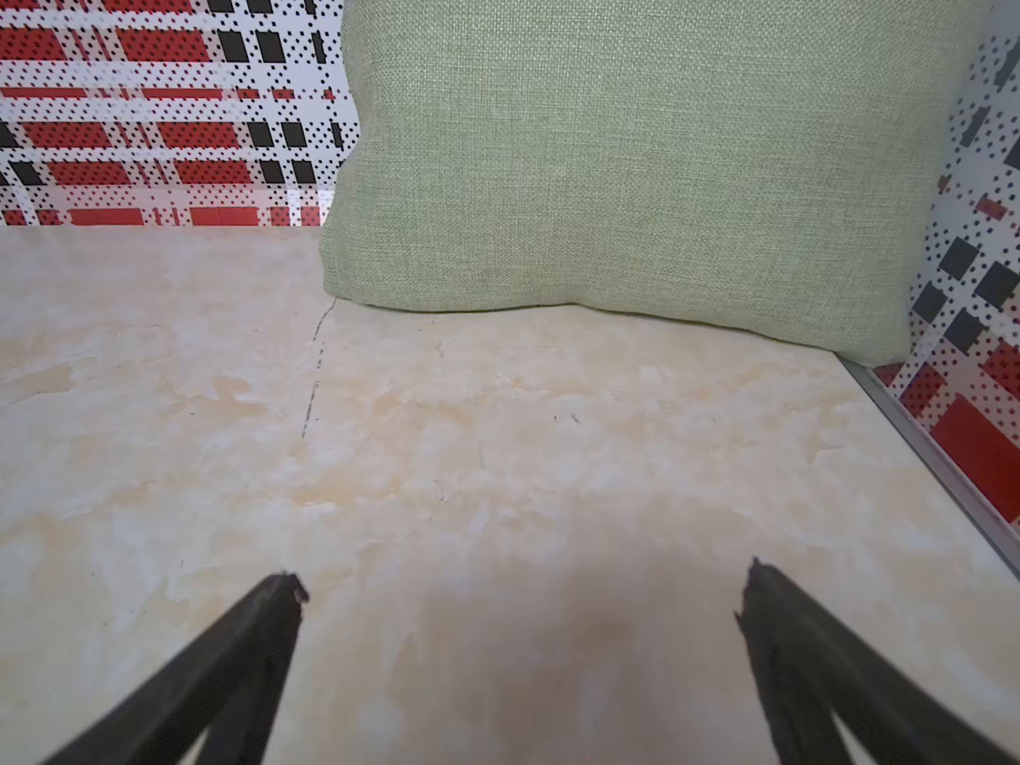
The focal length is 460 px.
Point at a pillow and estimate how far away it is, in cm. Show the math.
Location: (651, 121)
Edges: (361, 120), (941, 150)
Size in the image = √((941 − 361)² + (150 − 120)²) = 581 px
Physical size ≈ 33.7 cm
Depth = focal length × physical size ÷ size in the image = 460 × 33.7 ÷ 581 = 26.7 cm
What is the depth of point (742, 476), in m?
0.25
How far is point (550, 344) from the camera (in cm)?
33.0
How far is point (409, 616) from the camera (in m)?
0.19
